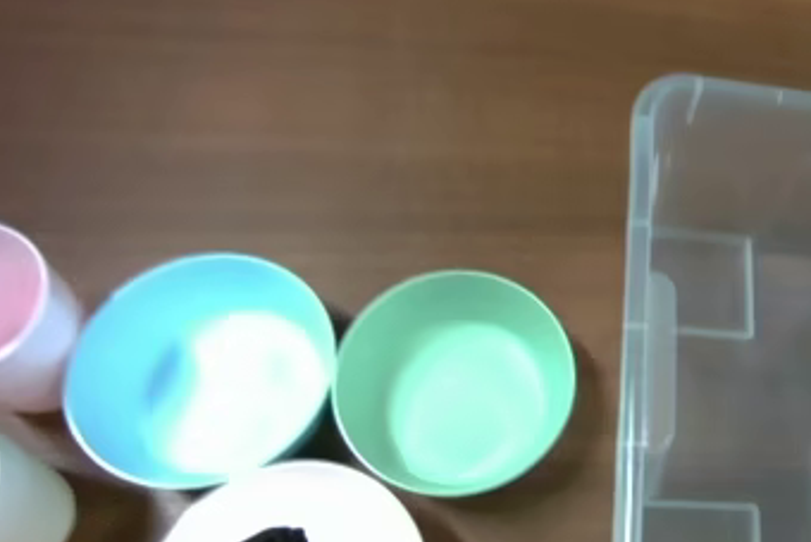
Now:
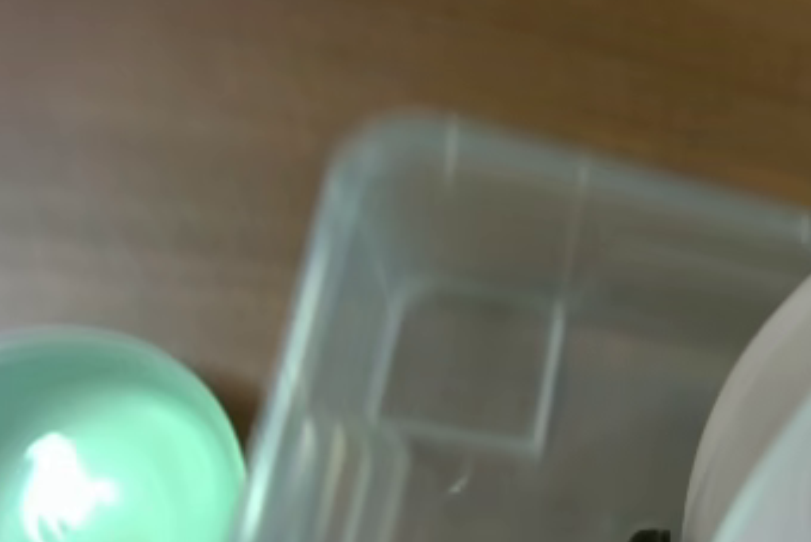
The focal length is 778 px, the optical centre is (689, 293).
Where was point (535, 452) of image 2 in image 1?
[751, 341]
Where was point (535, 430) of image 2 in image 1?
[748, 327]
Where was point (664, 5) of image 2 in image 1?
[773, 34]
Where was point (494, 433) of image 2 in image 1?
[719, 330]
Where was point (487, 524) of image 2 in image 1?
[727, 392]
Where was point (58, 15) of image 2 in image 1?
[383, 95]
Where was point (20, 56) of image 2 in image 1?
[366, 122]
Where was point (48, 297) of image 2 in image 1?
[410, 268]
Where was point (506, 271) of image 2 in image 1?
[713, 207]
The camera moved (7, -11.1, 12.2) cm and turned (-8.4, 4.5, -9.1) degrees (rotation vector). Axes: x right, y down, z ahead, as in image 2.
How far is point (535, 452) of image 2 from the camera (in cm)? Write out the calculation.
In image 1: (751, 341)
Lens distortion: small
With the camera's turn undone = (751, 341) rotated by (8.4, -4.5, 9.1) degrees = (691, 232)
Parallax in y = 232 - 452 = -220 px
Pixels from centre = 232 - 293 = -61 px
Depth = (focal length * move down - pixels from centre * move ahead) / parallax = (778 * (-11.1) - (-61) * 12.2) / (-220) = (-8635.8 - (-744.2)) / (-220) = -7891.6 / (-220) = 35.9 cm
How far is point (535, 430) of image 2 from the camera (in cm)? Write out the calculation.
In image 1: (748, 327)
Lens distortion: small
With the camera's turn undone = (748, 327) rotated by (8.4, -4.5, 9.1) degrees = (690, 217)
Parallax in y = 217 - 430 = -213 px
Pixels from centre = 217 - 293 = -76 px
Depth = (focal length * move down - pixels from centre * move ahead) / parallax = (778 * (-11.1) - (-76) * 12.2) / (-213) = (-8635.8 - (-927.2)) / (-213) = -7708.6 / (-213) = 36.2 cm
